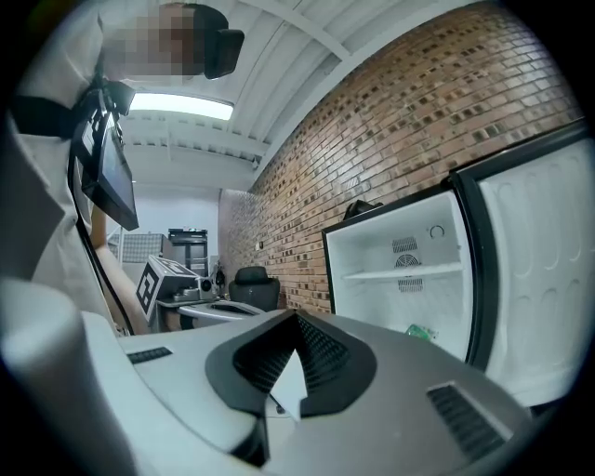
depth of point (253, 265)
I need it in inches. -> roughly 82.2 inches
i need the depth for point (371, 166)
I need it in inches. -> roughly 25.9 inches
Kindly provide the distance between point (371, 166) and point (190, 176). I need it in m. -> roughly 2.292 metres
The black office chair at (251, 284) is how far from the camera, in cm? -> roughly 129.1 centimetres
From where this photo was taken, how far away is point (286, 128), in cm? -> roughly 133.5 centimetres
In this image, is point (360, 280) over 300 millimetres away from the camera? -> yes
